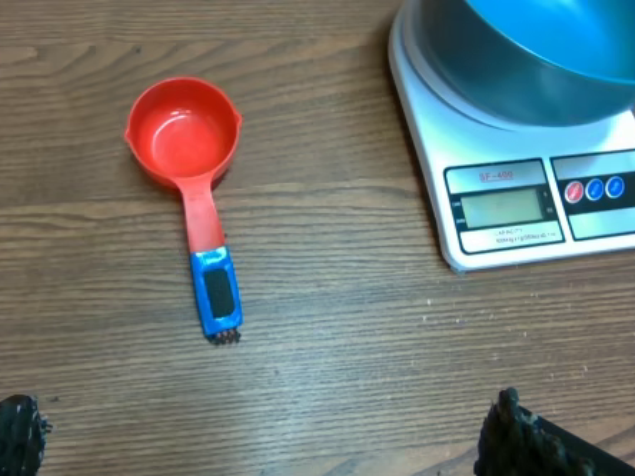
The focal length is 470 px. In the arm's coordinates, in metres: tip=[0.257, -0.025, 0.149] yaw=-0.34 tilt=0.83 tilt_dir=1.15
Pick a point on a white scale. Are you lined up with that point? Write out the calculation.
White scale: at (545, 192)
Going straight down, the gripper lands at: (240, 431)
Gap right in the picture ≈ 0.185 m
Gap up in the picture ≈ 0.141 m
Picture right, in the arm's axes = (cos(yaw), sin(yaw)) = (cos(-0.34), sin(-0.34)) = (0.943, -0.333)
Picture up, in the arm's axes = (-sin(yaw), cos(yaw)) = (0.333, 0.943)
Move = gap right * picture right + gap up * picture up = 0.185 * (0.943, -0.333) + 0.141 * (0.333, 0.943) = (0.221, 0.071) m
Target = tip + move = (0.257, -0.025) + (0.221, 0.071) = (0.478, 0.046) m
Length of the move = sqrt(0.221^2 + 0.071^2) = 0.232 m
Lined up (within 0.02 m)? 0.232 >= 0.02, so no
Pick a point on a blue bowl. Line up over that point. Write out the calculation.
Blue bowl: at (561, 37)
Going straight down, the gripper lands at: (240, 431)
Gap right in the picture ≈ 0.204 m
Gap up in the picture ≈ 0.245 m
Picture right, in the arm's axes = (cos(yaw), sin(yaw)) = (cos(-0.34), sin(-0.34)) = (0.943, -0.333)
Picture up, in the arm's axes = (-sin(yaw), cos(yaw)) = (0.333, 0.943)
Move = gap right * picture right + gap up * picture up = 0.204 * (0.943, -0.333) + 0.245 * (0.333, 0.943) = (0.274, 0.163) m
Target = tip + move = (0.257, -0.025) + (0.274, 0.163) = (0.531, 0.138) m
Length of the move = sqrt(0.274^2 + 0.163^2) = 0.319 m
Lined up before moving (within 0.02 m)? 0.319 >= 0.02, so no
